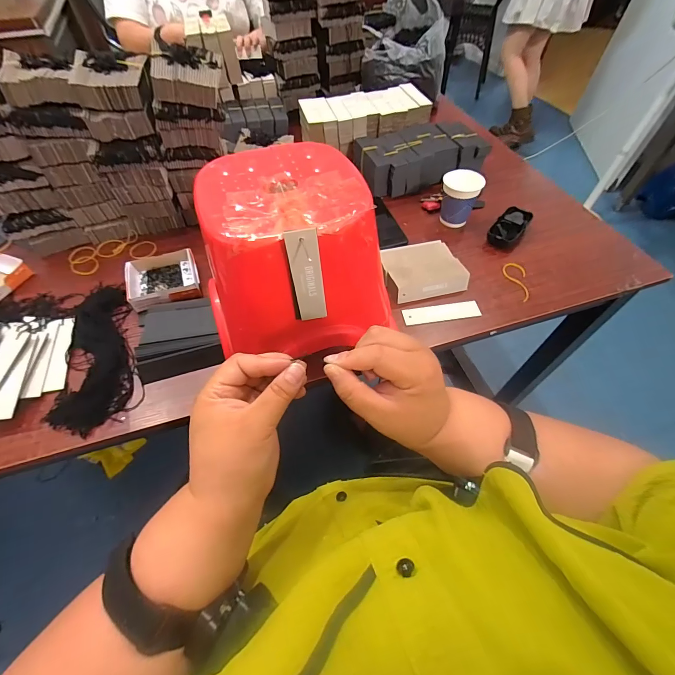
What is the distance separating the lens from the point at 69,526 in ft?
3.40

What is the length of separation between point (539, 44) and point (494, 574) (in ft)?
8.59

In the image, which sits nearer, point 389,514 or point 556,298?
point 389,514

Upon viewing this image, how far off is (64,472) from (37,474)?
0.07m

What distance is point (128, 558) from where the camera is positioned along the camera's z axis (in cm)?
23.5

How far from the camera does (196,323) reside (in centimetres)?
51.5

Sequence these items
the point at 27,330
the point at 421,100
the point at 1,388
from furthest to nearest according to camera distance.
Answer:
1. the point at 421,100
2. the point at 27,330
3. the point at 1,388

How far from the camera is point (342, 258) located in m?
0.39

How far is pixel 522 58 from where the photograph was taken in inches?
76.60

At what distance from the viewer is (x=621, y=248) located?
2.126 feet

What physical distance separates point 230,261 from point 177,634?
30.7 cm

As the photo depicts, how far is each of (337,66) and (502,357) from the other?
103.9 centimetres

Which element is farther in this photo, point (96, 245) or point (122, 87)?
point (96, 245)

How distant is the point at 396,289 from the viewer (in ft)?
1.88

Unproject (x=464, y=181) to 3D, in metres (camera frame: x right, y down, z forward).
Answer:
(0.239, -0.295, 0.641)

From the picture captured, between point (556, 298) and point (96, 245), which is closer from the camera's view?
point (556, 298)

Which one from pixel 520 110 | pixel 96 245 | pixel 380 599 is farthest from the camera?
pixel 520 110

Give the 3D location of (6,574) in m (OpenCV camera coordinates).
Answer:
(-0.917, 0.656, 0.942)

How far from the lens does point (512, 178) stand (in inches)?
29.55

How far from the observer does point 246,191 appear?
0.40m

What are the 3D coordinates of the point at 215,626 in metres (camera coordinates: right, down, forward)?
(-0.082, 0.194, 0.229)

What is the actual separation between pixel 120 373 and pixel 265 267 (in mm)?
303

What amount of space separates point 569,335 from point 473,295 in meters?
0.37
